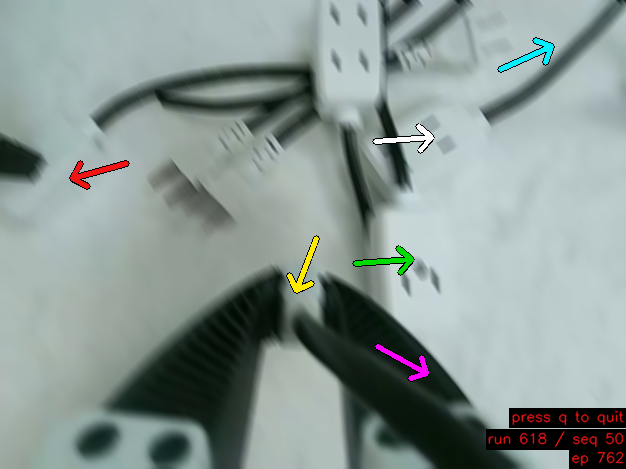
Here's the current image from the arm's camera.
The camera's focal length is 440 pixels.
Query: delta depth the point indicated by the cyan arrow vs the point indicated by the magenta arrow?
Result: approx. 12.9 centimetres
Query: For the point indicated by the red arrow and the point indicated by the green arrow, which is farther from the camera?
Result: the point indicated by the red arrow
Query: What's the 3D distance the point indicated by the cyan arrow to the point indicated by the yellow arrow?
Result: approx. 19.2 centimetres
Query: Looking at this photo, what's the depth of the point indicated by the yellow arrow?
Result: approx. 12.3 centimetres
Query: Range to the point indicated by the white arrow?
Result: approx. 19.5 centimetres
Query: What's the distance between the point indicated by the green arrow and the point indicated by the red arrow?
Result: approx. 17.1 centimetres
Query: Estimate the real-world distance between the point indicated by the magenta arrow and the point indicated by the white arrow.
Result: approx. 12.8 centimetres
